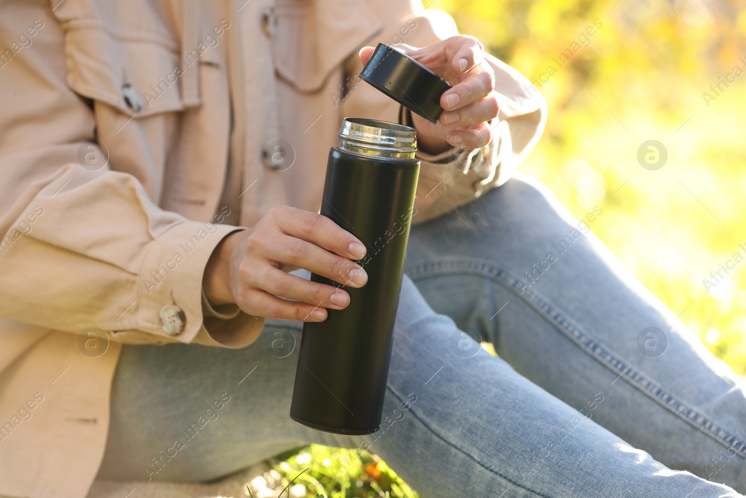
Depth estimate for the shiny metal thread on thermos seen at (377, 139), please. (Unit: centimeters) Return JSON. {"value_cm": 69.7}
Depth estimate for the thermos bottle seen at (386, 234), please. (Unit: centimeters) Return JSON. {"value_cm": 70.9}
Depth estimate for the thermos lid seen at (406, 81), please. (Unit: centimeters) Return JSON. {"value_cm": 72.4}
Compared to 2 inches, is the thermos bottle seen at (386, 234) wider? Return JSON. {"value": true}
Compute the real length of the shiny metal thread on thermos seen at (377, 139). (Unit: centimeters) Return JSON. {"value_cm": 5.4}
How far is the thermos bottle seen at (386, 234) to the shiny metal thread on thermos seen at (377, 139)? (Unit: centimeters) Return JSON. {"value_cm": 6.7}
